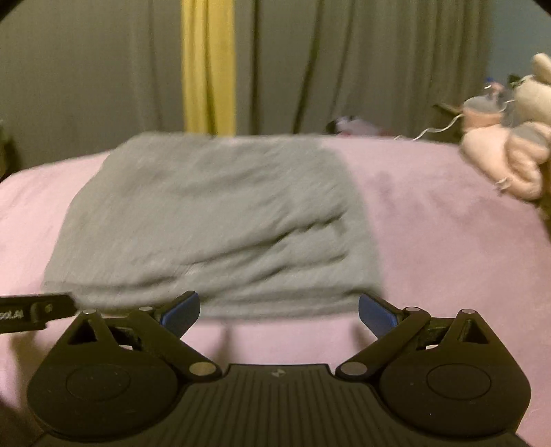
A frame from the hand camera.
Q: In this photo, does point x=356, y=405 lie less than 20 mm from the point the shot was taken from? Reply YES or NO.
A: NO
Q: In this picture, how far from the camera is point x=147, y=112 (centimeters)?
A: 112.0 cm
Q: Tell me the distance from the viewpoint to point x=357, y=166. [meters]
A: 0.446 m
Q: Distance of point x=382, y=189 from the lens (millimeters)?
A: 398 mm
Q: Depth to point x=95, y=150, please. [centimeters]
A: 119.4 cm
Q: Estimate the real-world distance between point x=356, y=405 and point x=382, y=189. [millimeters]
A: 399 mm
